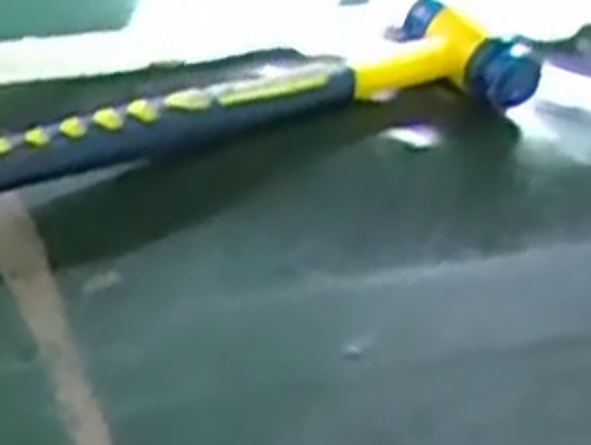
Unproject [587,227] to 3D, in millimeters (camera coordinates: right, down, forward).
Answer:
(96, 2, 460)

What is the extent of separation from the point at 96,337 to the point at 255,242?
2.79 inches

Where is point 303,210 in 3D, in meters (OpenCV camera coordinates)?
(0.003, -0.004, 0.451)

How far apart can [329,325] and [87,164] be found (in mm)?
98

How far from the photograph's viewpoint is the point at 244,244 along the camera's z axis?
0.436 m

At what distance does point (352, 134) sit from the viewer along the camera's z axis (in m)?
0.480

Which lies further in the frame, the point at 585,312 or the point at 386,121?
the point at 386,121

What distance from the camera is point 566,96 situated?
1.742ft

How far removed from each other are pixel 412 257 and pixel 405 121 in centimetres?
6.5

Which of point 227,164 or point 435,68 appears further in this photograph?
point 435,68

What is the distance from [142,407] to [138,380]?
1.0 cm

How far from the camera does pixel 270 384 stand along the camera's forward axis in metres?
0.385

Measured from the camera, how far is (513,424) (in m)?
0.387

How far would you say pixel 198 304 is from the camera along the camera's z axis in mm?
409

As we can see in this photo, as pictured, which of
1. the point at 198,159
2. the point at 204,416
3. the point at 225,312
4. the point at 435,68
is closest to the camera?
the point at 204,416

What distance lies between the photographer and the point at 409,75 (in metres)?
0.507

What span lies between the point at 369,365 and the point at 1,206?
0.425 ft

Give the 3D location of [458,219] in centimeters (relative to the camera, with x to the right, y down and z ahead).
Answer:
(5.4, -0.1, 46.0)

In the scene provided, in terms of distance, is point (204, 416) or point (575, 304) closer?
point (204, 416)

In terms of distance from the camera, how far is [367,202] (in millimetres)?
463

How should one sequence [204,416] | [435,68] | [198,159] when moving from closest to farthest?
[204,416], [198,159], [435,68]

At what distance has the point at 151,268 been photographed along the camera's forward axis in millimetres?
416

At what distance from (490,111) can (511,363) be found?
125 mm
